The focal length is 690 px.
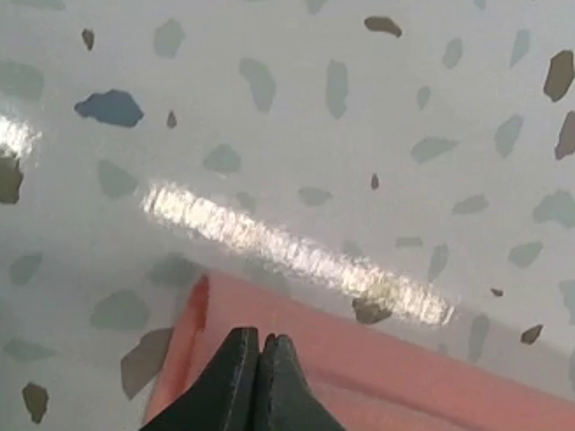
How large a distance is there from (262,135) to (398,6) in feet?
0.222

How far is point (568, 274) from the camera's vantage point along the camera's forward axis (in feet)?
0.863

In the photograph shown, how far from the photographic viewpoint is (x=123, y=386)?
8.47 inches

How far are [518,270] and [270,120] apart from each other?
0.110 m

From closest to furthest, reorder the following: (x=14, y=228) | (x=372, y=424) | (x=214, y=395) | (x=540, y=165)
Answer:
(x=214, y=395), (x=14, y=228), (x=372, y=424), (x=540, y=165)

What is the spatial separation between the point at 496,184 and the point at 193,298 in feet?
0.389

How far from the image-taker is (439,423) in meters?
0.245

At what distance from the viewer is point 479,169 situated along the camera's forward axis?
250 mm

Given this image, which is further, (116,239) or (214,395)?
(116,239)

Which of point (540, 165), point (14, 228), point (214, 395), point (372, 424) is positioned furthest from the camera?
point (540, 165)

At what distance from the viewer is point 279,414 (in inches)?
3.75

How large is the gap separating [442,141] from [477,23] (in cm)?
4.5

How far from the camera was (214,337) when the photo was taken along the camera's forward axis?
0.222m

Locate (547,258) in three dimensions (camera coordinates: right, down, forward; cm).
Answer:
(10.0, 1.7, 26.0)

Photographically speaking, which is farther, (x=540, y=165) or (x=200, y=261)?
(x=540, y=165)

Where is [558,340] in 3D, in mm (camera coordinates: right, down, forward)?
(106, 49, 263)

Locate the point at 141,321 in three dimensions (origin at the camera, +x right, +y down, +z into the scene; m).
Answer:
(-0.046, 0.034, 0.216)

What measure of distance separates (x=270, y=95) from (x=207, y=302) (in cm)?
7.1

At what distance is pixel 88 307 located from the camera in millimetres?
211

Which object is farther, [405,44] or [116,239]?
[405,44]

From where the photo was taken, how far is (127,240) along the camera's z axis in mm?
214

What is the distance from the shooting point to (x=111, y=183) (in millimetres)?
213

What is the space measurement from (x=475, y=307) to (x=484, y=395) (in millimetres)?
33
